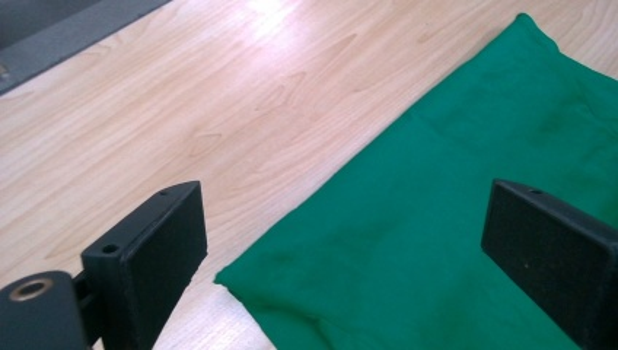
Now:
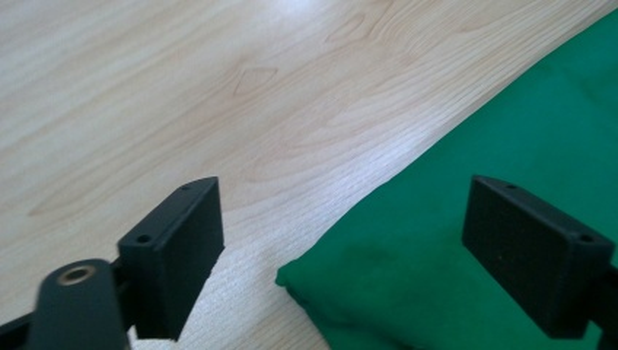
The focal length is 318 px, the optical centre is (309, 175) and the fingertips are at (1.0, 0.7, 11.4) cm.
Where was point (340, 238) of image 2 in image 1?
[261, 249]
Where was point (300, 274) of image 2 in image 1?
[231, 275]
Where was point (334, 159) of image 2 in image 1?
[262, 195]
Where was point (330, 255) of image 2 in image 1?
[253, 261]
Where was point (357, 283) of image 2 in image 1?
[272, 277]
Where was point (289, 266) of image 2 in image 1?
[223, 270]
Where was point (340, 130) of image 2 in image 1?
[266, 174]
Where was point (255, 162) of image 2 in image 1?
[206, 203]
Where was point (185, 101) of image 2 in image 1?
[155, 164]
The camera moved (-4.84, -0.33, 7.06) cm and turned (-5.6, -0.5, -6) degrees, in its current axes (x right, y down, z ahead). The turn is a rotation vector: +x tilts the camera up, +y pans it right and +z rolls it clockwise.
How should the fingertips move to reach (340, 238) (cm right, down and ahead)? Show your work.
In image 1: (261, 249)
Lens distortion: small
Corrected for the turn = (261, 249) rotated by (5.6, 0.5, 6) degrees = (259, 212)
Shift in x = 259 - 340 = -81 px
Pixels from centre = 259 - 309 = -50 px
Depth = (focal length · move right - pixels from centre · move ahead) / shift = (318 · (-4.84) - (-50) · 7.06) / (-81) = (-1539.12 - (-353)) / (-81) = -1186.12 / (-81) = 14.6 cm
Right of the camera = (x - centre x) · depth / focal length = (340 - 309) · 14.6 / 318 = 1.4 cm
Down from the camera = (y - centre y) · depth / focal length = (238 - 175) · 14.6 / 318 = 2.9 cm
From the fingertips = (right, down, depth) - fingertips = (1.4, 2.9, 14.6) - (1.0, 0.7, 11.4) = (0.4, 2.2, 3.2) cm
Would closing now pinch that exact spot? no
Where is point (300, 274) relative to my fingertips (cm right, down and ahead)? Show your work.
In image 1: (231, 275)
Lens distortion: small
Corrected for the turn = (231, 275) rotated by (5.6, 0.5, 6) degrees = (228, 233)
Shift in x = 228 - 300 = -72 px
Pixels from centre = 228 - 309 = -81 px
Depth = (focal length · move right - pixels from centre · move ahead) / shift = (318 · (-4.84) - (-81) · 7.06) / (-72) = (-1539.12 - (-571.86)) / (-72) = -967.26 / (-72) = 13.4 cm
Right of the camera = (x - centre x) · depth / focal length = (300 - 309) · 13.4 / 318 = -0.4 cm
Down from the camera = (y - centre y) · depth / focal length = (274 - 175) · 13.4 / 318 = 4.2 cm
From the fingertips = (right, down, depth) - fingertips = (-0.4, 4.2, 13.4) - (1.0, 0.7, 11.4) = (-1.4, 3.5, 2.0) cm
Would closing now pinch that exact spot? no
